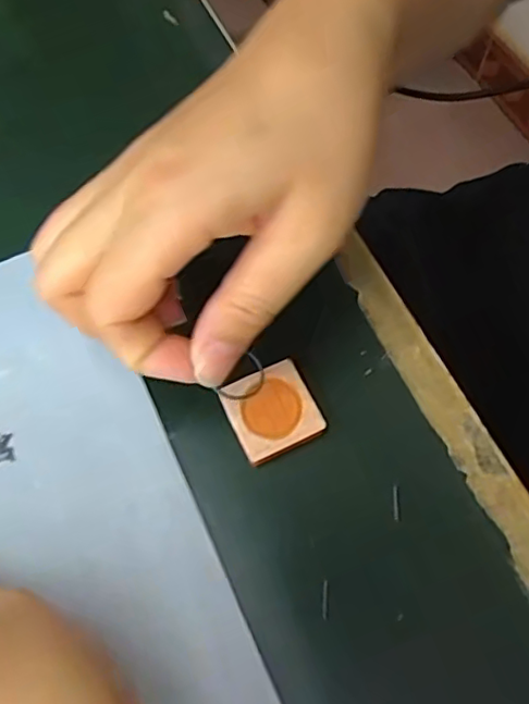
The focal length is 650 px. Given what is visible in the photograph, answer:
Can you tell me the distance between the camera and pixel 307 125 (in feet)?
0.60

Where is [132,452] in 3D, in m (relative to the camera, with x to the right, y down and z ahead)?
(-0.046, 0.033, 0.234)

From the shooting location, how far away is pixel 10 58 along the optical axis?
1.053 ft

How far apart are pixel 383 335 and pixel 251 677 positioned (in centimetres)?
12.3

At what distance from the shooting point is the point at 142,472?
231 millimetres

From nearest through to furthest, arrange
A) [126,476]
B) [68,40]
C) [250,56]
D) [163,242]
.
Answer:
[163,242], [250,56], [126,476], [68,40]

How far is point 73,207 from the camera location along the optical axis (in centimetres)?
20.8

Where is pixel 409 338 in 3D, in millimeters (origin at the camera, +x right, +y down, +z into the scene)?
(56, -7, 253)

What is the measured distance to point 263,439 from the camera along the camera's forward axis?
0.23m

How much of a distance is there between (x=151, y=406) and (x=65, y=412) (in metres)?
0.03

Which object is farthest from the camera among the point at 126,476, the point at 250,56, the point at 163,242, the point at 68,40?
the point at 68,40

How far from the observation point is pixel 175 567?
22.0 cm

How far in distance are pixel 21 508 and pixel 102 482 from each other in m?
0.03

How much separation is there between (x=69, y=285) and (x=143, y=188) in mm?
42

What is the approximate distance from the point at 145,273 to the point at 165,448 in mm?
74

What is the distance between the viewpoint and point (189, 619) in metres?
0.21

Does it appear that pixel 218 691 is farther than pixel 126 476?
No

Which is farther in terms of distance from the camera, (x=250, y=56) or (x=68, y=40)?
(x=68, y=40)

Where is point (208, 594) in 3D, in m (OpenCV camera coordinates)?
(-0.018, 0.075, 0.218)

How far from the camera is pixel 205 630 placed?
0.700 ft

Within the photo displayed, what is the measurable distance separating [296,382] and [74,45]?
226mm

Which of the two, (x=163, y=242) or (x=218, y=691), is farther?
(x=218, y=691)

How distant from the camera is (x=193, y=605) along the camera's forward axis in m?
0.22
